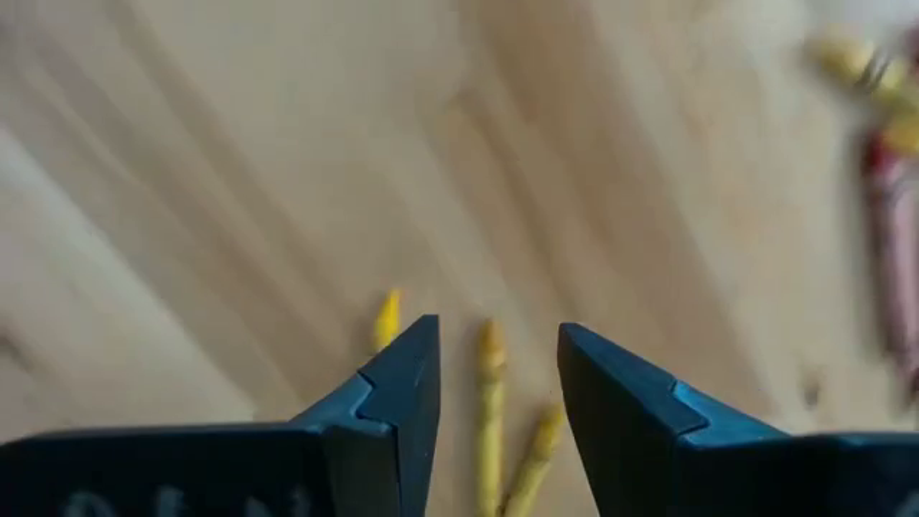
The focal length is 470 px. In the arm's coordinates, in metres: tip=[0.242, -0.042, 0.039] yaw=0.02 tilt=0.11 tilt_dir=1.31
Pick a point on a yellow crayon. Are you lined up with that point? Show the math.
Yellow crayon: pixel (534, 467)
Spot straight below the gripper: (496, 275)
Gap right in the picture ≈ 0.015 m
Gap up in the picture ≈ -0.076 m
Picture right, in the arm's axes = (cos(yaw), sin(yaw)) = (cos(0.02), sin(0.02)) = (1.000, 0.020)
Picture up, in the arm's axes = (-sin(yaw), cos(yaw)) = (-0.020, 1.000)
Move = gap right · picture right + gap up · picture up = 0.015 · (1.000, 0.020) + (-0.076) · (-0.020, 1.000) = (0.017, -0.076) m
Goal = tip + move = (0.242, -0.042) + (0.017, -0.076) = (0.259, -0.118) m
Length of the move = √(0.017² + (-0.076)²) = 0.078 m
Lined up (within 0.02 m)? 0.078 ≥ 0.02, so no
